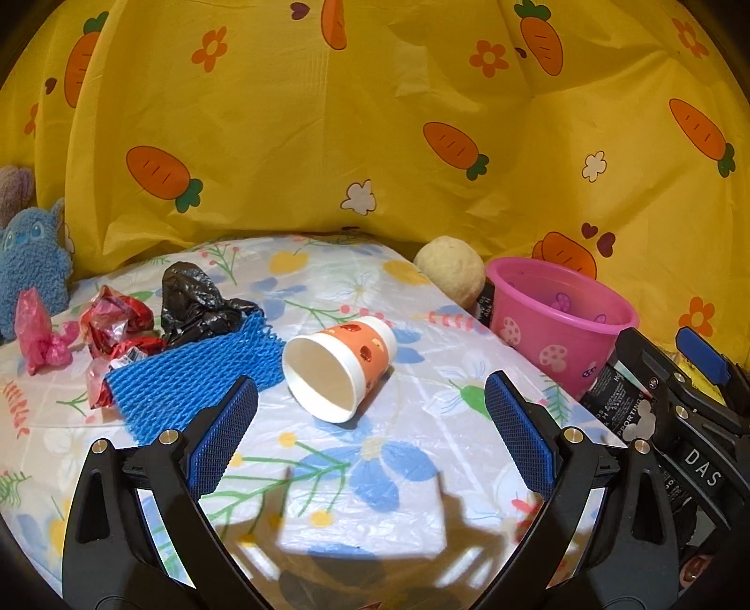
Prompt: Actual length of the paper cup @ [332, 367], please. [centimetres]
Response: 9.3 cm.

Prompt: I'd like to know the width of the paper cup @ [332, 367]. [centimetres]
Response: 6.3 cm.

